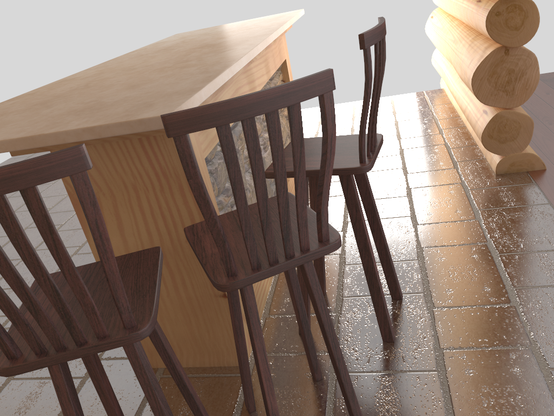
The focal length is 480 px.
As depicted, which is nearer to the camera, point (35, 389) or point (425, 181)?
point (35, 389)

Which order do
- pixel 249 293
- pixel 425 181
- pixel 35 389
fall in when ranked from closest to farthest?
pixel 249 293 → pixel 35 389 → pixel 425 181

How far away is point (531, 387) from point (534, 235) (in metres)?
1.12

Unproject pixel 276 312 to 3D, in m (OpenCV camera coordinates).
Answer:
(0.00, 0.54, 2.48)

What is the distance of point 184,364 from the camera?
2236 mm

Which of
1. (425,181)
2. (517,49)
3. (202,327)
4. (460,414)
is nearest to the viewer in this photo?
(460,414)

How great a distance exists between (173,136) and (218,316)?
1.22 meters

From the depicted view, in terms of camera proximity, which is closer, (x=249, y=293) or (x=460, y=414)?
(x=249, y=293)

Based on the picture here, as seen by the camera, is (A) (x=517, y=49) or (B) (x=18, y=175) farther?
(A) (x=517, y=49)

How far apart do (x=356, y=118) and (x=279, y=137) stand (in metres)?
4.37

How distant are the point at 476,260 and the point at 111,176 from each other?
1.88 meters

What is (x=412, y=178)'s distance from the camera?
11.9 feet

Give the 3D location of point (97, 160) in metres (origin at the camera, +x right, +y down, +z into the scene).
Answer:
(-0.68, -0.18, 1.81)

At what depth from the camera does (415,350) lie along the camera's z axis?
2062mm

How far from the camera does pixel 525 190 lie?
3126mm

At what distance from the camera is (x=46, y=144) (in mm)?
1414

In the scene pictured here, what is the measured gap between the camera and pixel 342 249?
2.90 metres

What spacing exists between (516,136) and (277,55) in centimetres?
177

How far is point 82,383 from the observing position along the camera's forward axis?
2284 mm

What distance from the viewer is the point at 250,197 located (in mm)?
2616

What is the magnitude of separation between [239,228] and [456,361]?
1.12 meters

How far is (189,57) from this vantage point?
8.03 feet

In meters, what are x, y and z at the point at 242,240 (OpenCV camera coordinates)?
(-0.10, 0.10, 1.43)
